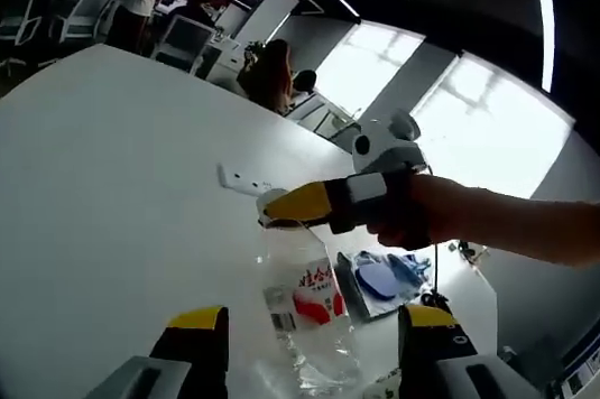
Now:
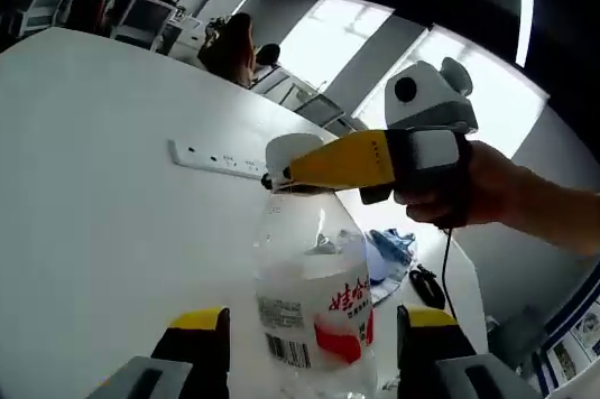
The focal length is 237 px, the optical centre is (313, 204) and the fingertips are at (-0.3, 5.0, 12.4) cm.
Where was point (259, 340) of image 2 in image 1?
[267, 321]
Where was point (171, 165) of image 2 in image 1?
[218, 188]
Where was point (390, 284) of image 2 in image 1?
[400, 301]
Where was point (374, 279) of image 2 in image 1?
[383, 294]
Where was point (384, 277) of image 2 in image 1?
[394, 294]
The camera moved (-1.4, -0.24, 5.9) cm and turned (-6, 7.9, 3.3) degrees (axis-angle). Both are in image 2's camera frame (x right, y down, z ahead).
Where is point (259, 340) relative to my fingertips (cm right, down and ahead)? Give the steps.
Match in image 1: (267, 321)
Lens distortion: significant, but it mostly cancels in the depth
Corrected for the turn = (267, 321) rotated by (6, -7.9, -3.3) degrees = (241, 298)
Parallax in y = 298 - 340 = -42 px
Pixels from centre = 298 - 204 = 94 px
Depth = (focal length · move down - pixels from centre · move ahead) / parallax = (237 · (-0.24) - 94 · 5.9) / (-42) = (-56.88 - 554.6) / (-42) = -611.48 / (-42) = 14.6 cm
Right of the camera ≈ -3.9 cm
Down from the camera ≈ 9.7 cm
Offset = (right, down, depth) - fingertips = (-3.9, 9.7, 14.6) - (-0.3, 5.0, 12.4) = (-3.6, 4.7, 2.2) cm
Would closing now pinch that exact spot? no
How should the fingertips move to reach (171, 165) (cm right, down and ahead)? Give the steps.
Match in image 1: (218, 188)
Lens distortion: too large to triangulate
Estimated depth ≈ 23.1 cm
Right of the camera ≈ -16.2 cm
Down from the camera ≈ -4.5 cm
Offset = (right, down, depth) - fingertips = (-16.2, -4.5, 23.1) - (-0.3, 5.0, 12.4) = (-15.9, -9.5, 10.7) cm
Would closing now pinch that exact spot? no
